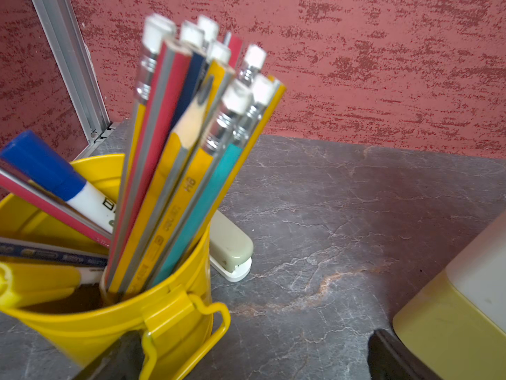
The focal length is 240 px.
Q1. Homework: in the wrist camera image, how far above or below the gripper axis is the blue-capped marker at (43, 167)?
A1. Up by 5.5 centimetres.

Q2. The blue-capped marker at (43, 167) on the left side of the tool? (yes/no)
A2. Yes.

Q3. The yellow bucket at (66, 320) closer than 4.3 centimetres to the fingertips? (yes/no)
A3. No.

Q4. fingertips to the pale stapler at (232, 251) under 7 centimetres? (yes/no)
A4. No.

